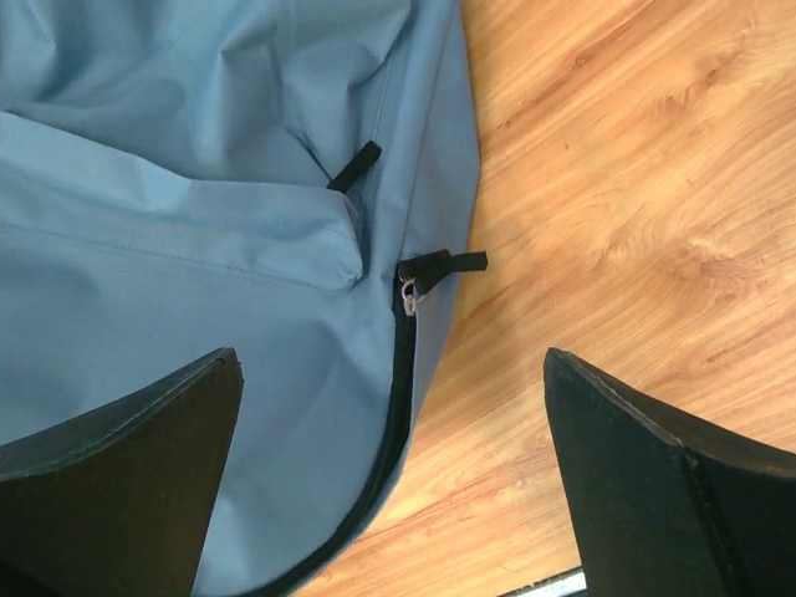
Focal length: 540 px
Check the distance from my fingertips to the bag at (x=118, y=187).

0.183 m

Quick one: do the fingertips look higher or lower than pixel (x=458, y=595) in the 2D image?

higher

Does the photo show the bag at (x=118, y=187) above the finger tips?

yes

